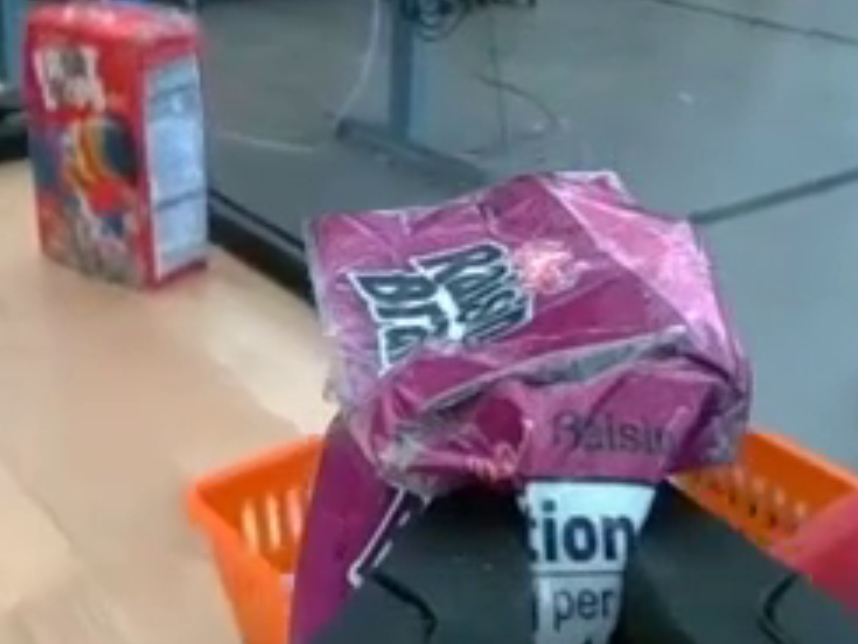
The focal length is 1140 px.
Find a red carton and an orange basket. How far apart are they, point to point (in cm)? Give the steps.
Red carton: pixel (113, 54), depth: about 47.7 cm
Orange basket: pixel (782, 484), depth: about 32.2 cm
Gap in the image plane: about 28.0 cm
Depth gap = 47.7 - 32.2 = 15.5 cm
Total distance = sqrt(gap in the image plane^2 + depth gap^2) = sqrt(28.0^2 + 15.5^2) = 32.0 cm
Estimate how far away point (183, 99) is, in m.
0.502
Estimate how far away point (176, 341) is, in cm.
48.0
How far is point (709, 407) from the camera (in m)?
0.092
